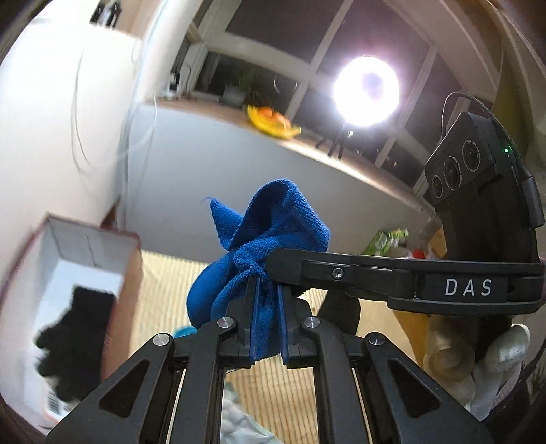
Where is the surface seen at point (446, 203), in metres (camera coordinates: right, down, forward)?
(0.133, -0.017, 0.115)

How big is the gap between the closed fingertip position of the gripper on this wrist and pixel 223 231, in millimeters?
49

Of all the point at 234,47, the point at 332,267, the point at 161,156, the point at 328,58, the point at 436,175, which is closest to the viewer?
the point at 332,267

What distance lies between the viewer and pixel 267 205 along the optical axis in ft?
0.43

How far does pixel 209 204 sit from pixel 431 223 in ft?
4.02

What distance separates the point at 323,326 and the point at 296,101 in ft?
4.63

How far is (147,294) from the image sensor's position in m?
0.28

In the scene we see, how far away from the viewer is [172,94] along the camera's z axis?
2.154 feet

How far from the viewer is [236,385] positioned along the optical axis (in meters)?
0.23

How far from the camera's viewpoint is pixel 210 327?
70 mm

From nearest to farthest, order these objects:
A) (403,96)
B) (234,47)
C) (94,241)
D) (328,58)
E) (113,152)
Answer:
(94,241) < (113,152) < (234,47) < (328,58) < (403,96)

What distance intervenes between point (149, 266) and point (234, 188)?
41.8 cm

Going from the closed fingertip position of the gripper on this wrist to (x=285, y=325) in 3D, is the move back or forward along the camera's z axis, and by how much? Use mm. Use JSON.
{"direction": "back", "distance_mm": 56}

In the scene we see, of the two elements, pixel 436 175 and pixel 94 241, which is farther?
pixel 94 241

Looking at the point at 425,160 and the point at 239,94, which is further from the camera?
the point at 425,160

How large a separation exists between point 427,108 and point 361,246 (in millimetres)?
1565

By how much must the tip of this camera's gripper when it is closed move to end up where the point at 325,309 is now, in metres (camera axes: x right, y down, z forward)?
(0.110, 0.129, 0.247)

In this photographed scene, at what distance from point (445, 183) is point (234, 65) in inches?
52.39

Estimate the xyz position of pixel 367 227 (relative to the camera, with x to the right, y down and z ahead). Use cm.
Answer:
(46.3, 1.0, 91.7)

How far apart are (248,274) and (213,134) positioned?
0.56 m

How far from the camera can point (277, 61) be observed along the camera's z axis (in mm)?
1005

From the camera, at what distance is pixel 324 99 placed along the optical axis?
120.1cm

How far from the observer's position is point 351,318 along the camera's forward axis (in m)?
0.38

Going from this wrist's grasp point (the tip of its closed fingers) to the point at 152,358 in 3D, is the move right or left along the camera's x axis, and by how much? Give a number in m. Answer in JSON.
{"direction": "left", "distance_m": 0.039}

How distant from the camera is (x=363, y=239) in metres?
0.96

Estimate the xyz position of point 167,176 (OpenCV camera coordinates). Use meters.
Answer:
(-0.329, -0.159, 0.607)

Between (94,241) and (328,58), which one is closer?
(94,241)
